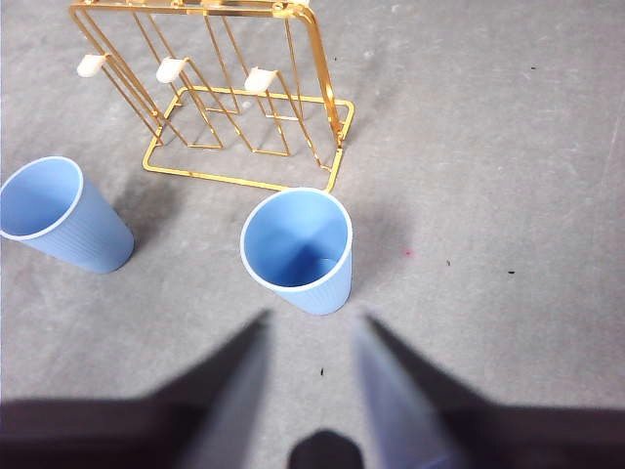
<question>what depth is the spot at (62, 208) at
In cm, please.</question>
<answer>43.4 centimetres</answer>
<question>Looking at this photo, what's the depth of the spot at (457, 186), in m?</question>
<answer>0.434 metres</answer>
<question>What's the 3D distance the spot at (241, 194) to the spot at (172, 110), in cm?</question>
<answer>16.2 centimetres</answer>
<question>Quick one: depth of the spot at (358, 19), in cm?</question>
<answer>56.5 centimetres</answer>
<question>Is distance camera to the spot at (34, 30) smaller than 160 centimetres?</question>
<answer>yes</answer>
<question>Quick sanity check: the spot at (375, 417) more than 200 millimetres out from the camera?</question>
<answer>no</answer>
